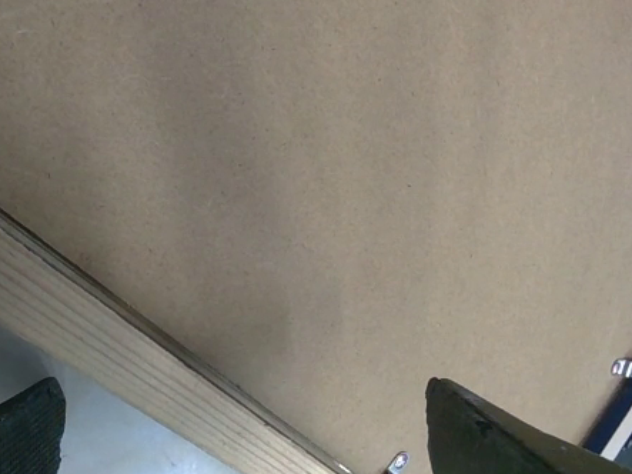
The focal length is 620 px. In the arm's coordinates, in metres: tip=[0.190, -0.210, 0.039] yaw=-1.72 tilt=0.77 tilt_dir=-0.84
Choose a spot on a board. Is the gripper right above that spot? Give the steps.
Board: at (316, 159)
Going straight down, the gripper lands at: (202, 366)
Gap right in the picture ≈ 0.034 m
Gap up in the picture ≈ 0.054 m
Picture right, in the arm's axes = (cos(yaw), sin(yaw)) = (cos(-1.72), sin(-1.72)) = (-0.149, -0.989)
Picture up, in the arm's axes = (-sin(yaw), cos(yaw)) = (0.989, -0.149)
Move = gap right × picture right + gap up × picture up = 0.034 × (-0.149, -0.989) + 0.054 × (0.989, -0.149) = (0.048, -0.042) m
Goal = tip + move = (0.190, -0.210) + (0.048, -0.042) = (0.238, -0.252) m
Distance to move = √(0.048² + (-0.042)²) = 0.064 m
Lined up (within 0.02 m)? 0.064 ≥ 0.02, so no
